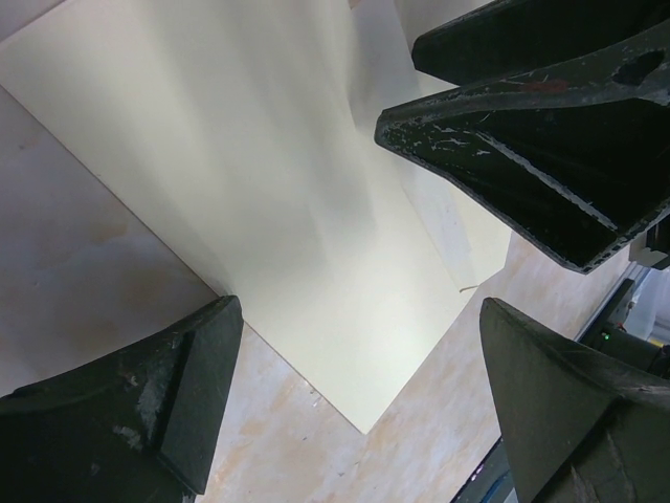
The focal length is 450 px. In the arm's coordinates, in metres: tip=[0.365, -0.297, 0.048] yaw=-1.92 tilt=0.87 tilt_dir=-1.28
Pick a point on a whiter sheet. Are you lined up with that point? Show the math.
Whiter sheet: pixel (197, 94)
Going straight down, the gripper lands at: (299, 279)
Gap right in the picture: about -0.033 m
Gap up in the picture: about 0.068 m
Picture right, in the arm's axes = (cos(yaw), sin(yaw)) = (cos(-1.92), sin(-1.92)) = (-0.342, -0.940)
Picture up, in the arm's axes = (-sin(yaw), cos(yaw)) = (0.940, -0.342)
Move = gap right * picture right + gap up * picture up = -0.033 * (-0.342, -0.940) + 0.068 * (0.940, -0.342) = (0.075, 0.008) m
Target = tip + move = (0.365, -0.297) + (0.075, 0.008) = (0.440, -0.289) m
Length of the move = sqrt(0.075^2 + 0.008^2) = 0.075 m
Lined up (within 0.02 m)? 0.075 >= 0.02, so no
